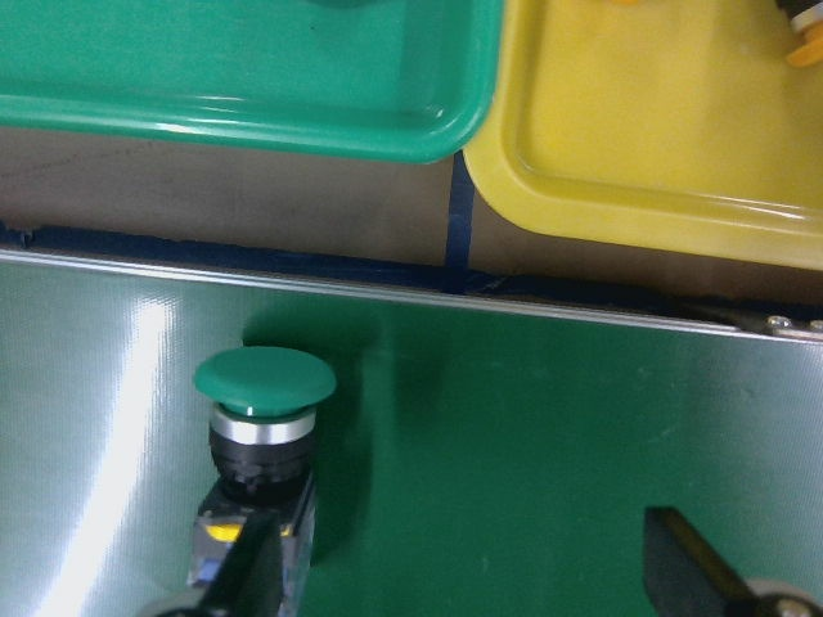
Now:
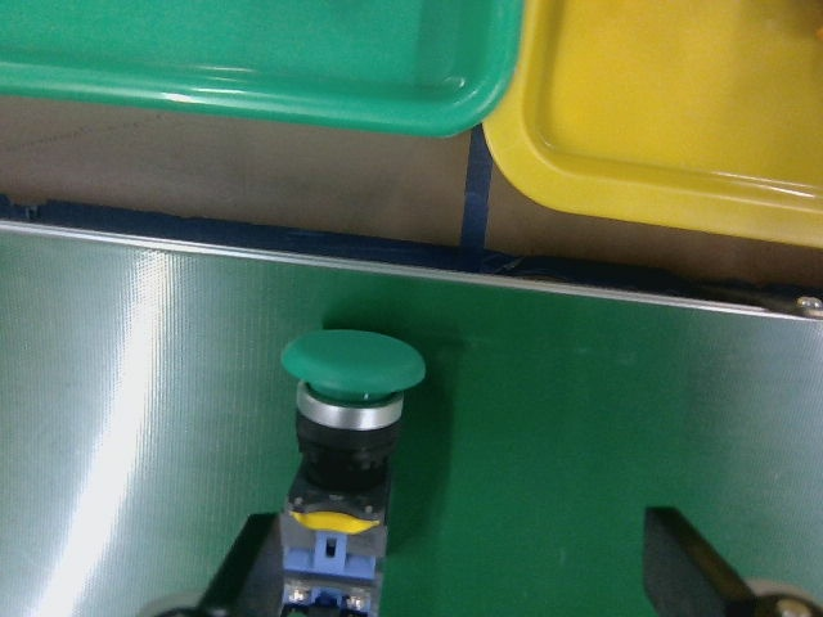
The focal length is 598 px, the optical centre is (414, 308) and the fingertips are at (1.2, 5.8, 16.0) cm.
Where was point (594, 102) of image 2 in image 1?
[573, 127]
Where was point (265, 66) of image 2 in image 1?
[255, 95]
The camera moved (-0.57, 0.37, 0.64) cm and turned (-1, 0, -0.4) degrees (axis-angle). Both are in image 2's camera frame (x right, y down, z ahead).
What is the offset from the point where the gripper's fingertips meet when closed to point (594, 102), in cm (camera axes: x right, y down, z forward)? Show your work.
Same point in image 1: (573, 127)
Lens distortion: small
With the camera's turn undone = (573, 127) rotated by (1, 0, 0.4) degrees = (575, 117)
Disparity in x = 575 - 594 = -19 px
Pixels from centre = 575 - 414 = 161 px
Depth = (focal length × move right - pixels from centre × move ahead) / disparity = (598 × (-0.57) - 161 × 0.64) / (-19) = (-340.86 - 103.04) / (-19) = -443.9 / (-19) = 23.4 cm
Right of the camera = (x - centre x) × depth / focal length = (594 - 414) × 23.4 / 598 = 7.0 cm
Down from the camera = (y - centre y) × depth / focal length = (102 - 308) × 23.4 / 598 = -8.1 cm
From the fingertips = (right, down, depth) - fingertips = (7.0, -8.1, 23.4) - (1.2, 5.8, 16.0) = (5.8, -13.9, 7.4) cm
If I closed now, would that point be between the fingertips? no
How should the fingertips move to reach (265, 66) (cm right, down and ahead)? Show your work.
Same point in image 1: (255, 95)
Lens distortion: small
With the camera's turn undone = (255, 95) rotated by (1, 0, 0.4) degrees = (256, 82)
Disparity in y = 82 - 66 = 16 px
Pixels from centre = 82 - 308 = -226 px
Depth = (focal length × move down - pixels from centre × move ahead) / disparity = (598 × 0.37 - (-226) × 0.64) / 16 = (221.26 - (-144.64)) / 16 = 365.9 / 16 = 22.9 cm
Right of the camera = (x - centre x) × depth / focal length = (265 - 414) × 22.9 / 598 = -5.7 cm
Down from the camera = (y - centre y) × depth / focal length = (66 - 308) × 22.9 / 598 = -9.3 cm
From the fingertips = (right, down, depth) - fingertips = (-5.7, -9.3, 22.9) - (1.2, 5.8, 16.0) = (-6.9, -15.1, 6.9) cm
If I closed now, would that point be between the fingertips? no
